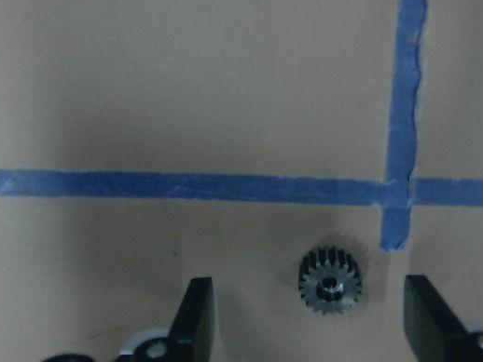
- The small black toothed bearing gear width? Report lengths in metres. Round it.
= 0.02
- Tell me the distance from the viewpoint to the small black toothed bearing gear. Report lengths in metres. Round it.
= 0.15
